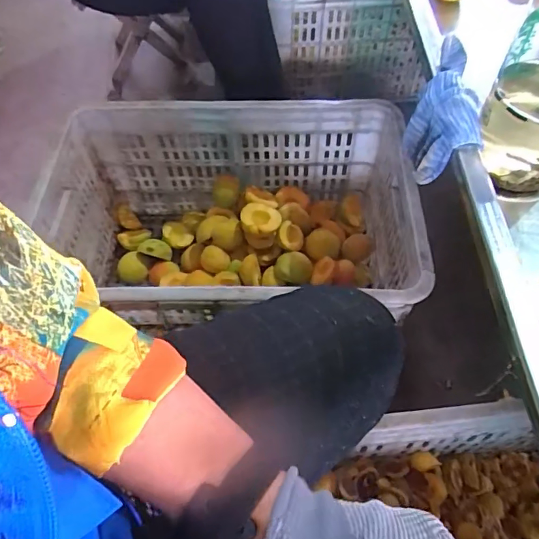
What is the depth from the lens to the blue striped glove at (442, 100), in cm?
46.2
